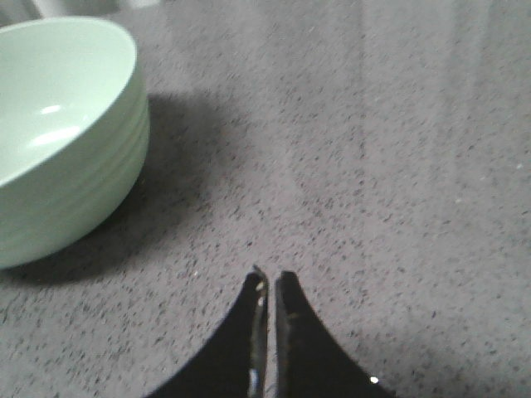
on the wrist cam picture how far up or down is the bowl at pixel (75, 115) from where the fingers aim
(in mm) Reply in plain English.
Answer:
I'd say 11 mm up.
Looking at the image, how far left or right of the fingertips is the bowl (mm)? Reply in plain English.
Answer:
155 mm to the left or so.
Robot, how far forward along the gripper's pointing direction is the bowl from your fingertips (mm)? Reply in plain English.
Answer:
About 238 mm, forward only.
